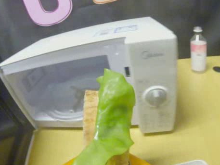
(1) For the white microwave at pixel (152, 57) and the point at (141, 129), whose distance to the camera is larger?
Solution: the point at (141, 129)
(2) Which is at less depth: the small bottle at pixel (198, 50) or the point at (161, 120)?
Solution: the point at (161, 120)
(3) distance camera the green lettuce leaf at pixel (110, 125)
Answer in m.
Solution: 0.110 m
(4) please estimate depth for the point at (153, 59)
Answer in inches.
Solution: 9.7 in
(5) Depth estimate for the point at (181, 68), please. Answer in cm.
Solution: 59.1 cm
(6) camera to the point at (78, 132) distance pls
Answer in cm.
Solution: 40.0 cm
